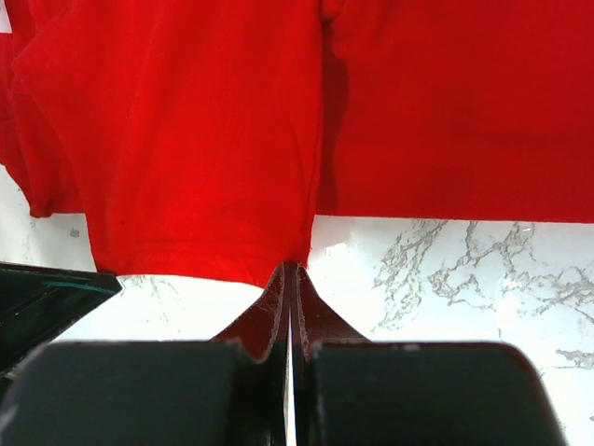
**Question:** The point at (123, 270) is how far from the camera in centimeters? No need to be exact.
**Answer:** approximately 23 cm

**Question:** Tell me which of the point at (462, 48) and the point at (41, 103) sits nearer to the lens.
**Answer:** the point at (462, 48)

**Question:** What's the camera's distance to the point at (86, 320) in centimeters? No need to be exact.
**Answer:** approximately 29 cm

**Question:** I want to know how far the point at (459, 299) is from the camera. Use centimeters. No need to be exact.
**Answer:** approximately 16 cm

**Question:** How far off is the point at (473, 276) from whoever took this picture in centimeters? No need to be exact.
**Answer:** approximately 16 cm

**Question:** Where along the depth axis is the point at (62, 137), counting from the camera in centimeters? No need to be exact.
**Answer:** approximately 21 cm

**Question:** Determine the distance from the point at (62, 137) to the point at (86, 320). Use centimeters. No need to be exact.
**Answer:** approximately 15 cm

